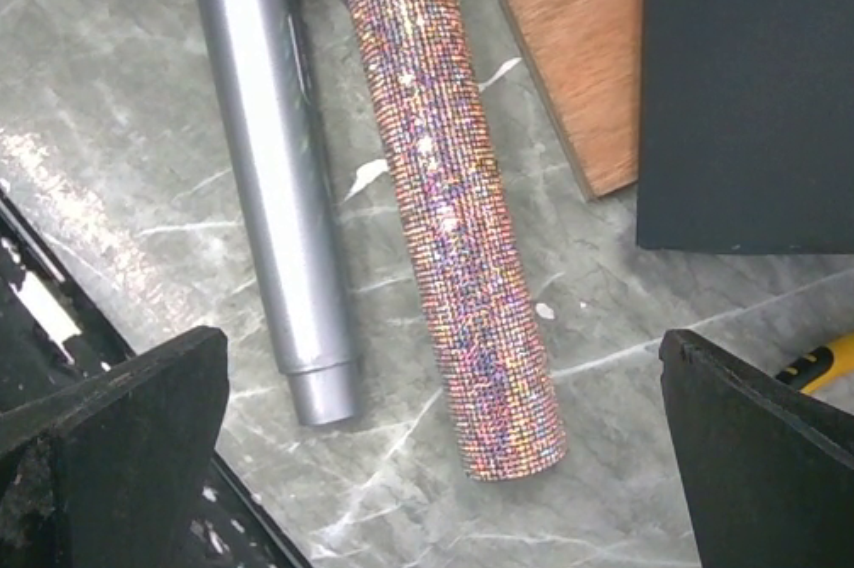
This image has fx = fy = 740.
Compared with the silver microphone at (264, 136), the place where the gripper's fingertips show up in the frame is lower.
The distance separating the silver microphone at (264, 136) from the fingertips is 14.0 centimeters.
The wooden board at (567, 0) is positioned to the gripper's right.
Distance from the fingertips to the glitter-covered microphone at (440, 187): 11.3 centimeters.
